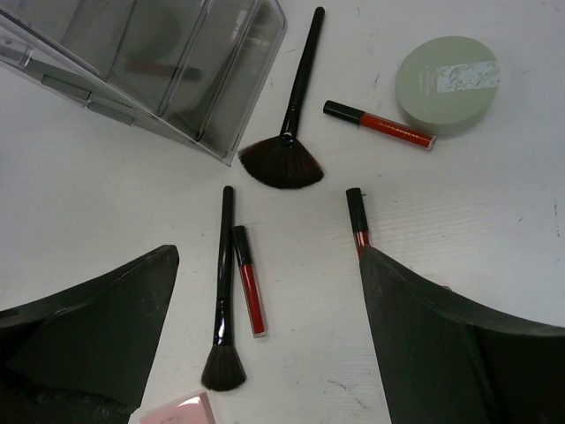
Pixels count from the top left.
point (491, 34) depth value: 11.5 inches.
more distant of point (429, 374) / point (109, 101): Point (109, 101).
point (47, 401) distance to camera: 2.8 inches.
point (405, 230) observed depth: 11.3 inches.
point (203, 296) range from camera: 13.5 inches.
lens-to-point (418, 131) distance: 11.5 inches.
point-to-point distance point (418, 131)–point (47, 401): 11.7 inches.
